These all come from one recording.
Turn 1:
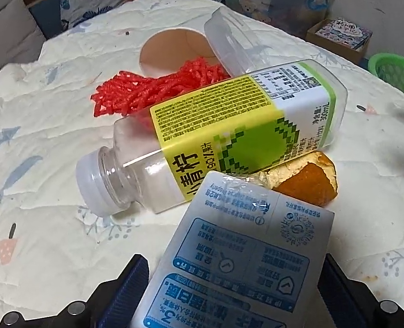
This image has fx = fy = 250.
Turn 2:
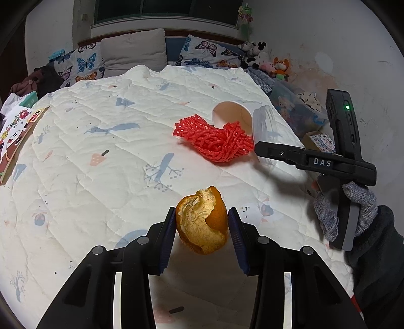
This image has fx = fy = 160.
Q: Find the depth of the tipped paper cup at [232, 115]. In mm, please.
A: 220 mm
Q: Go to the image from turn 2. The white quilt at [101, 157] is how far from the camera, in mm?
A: 188 mm
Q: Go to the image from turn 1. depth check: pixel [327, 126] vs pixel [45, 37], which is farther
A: pixel [45, 37]
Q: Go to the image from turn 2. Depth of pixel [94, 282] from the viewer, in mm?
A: 42 mm
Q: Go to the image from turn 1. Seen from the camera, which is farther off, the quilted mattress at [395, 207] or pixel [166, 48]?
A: pixel [166, 48]
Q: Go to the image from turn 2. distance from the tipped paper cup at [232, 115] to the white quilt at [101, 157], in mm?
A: 203 mm
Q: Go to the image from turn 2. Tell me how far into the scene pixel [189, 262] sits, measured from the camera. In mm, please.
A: 135 mm
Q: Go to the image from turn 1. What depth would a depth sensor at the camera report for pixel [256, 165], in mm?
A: 143 mm
